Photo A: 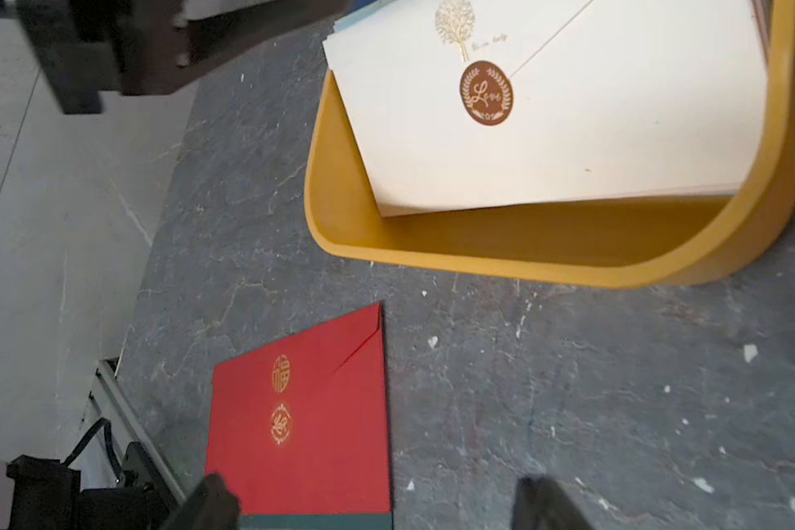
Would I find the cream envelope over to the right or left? Right
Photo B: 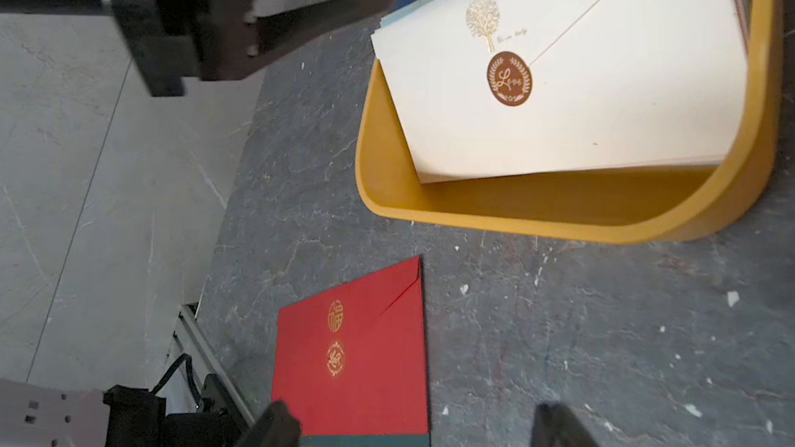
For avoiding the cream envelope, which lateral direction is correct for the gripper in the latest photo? Left
